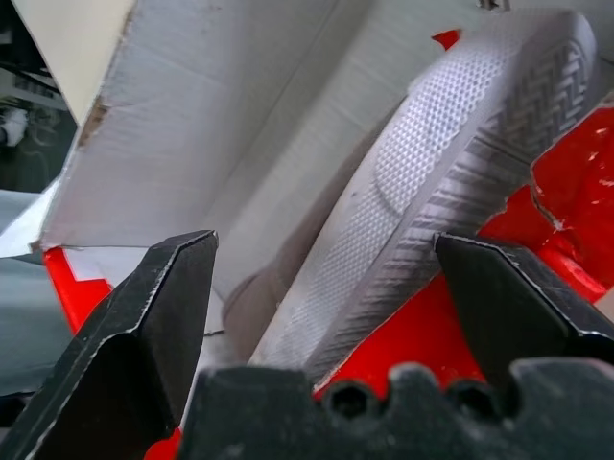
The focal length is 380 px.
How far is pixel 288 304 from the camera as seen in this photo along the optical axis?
11.4cm

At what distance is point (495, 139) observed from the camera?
9.1cm

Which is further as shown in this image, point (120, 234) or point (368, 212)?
point (120, 234)

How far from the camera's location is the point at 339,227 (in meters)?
0.102

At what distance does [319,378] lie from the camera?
0.120 metres

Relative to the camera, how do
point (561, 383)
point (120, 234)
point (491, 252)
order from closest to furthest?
point (561, 383)
point (491, 252)
point (120, 234)

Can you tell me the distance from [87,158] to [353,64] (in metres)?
0.111

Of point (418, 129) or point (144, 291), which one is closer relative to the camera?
point (144, 291)

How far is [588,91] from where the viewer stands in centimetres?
9.0

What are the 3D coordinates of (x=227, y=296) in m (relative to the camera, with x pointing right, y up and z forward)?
(-0.037, -0.033, 0.188)

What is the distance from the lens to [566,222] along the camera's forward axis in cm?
9.1

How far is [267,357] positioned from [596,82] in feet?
0.378

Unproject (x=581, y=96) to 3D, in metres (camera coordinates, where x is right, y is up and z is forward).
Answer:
(0.067, 0.032, 0.090)

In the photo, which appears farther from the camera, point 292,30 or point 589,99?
point 292,30

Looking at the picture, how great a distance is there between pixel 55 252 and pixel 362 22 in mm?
158

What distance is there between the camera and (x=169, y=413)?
6.6 cm

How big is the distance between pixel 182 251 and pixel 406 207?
5.4 centimetres

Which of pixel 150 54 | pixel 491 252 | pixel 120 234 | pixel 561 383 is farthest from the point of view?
pixel 120 234

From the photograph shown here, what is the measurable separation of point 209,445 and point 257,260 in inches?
5.29

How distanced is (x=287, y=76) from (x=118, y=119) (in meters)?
0.079

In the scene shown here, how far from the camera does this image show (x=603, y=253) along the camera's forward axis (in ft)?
0.281

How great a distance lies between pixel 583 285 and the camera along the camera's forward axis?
0.087m

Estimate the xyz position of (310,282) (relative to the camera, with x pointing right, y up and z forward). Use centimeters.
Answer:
(0.2, -1.5, 10.8)
